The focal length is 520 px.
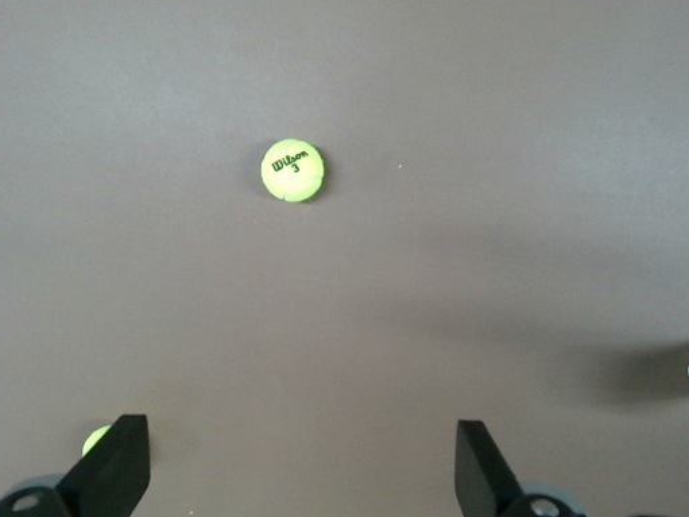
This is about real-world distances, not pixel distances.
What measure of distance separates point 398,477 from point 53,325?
1.584ft

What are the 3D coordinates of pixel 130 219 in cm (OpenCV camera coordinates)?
(-26.0, -4.7, 62.7)

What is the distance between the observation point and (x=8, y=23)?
589 millimetres

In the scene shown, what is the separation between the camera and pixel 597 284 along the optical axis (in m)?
0.633

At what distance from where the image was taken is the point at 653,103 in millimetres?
595

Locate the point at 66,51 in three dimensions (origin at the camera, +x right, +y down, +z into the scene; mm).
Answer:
(-323, -240, 594)

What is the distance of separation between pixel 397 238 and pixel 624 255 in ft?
0.898

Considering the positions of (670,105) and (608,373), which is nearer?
(670,105)

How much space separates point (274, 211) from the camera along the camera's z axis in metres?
0.623

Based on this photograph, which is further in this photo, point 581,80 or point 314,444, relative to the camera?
point 314,444

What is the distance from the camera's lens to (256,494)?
0.690m

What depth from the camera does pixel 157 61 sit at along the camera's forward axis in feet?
1.950

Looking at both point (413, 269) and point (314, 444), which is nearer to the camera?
point (413, 269)

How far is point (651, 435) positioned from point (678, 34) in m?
0.483

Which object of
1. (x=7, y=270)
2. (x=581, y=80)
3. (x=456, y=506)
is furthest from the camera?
(x=456, y=506)

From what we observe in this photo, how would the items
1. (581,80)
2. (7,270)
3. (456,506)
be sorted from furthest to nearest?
(456,506) > (7,270) > (581,80)

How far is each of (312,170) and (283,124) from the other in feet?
0.269

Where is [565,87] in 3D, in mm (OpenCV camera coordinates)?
(252, -195, 593)

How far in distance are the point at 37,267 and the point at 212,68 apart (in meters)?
0.329

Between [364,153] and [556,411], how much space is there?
402mm

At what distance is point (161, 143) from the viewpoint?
61.1 cm

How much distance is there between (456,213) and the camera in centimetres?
62.1

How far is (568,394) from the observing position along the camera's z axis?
659 mm
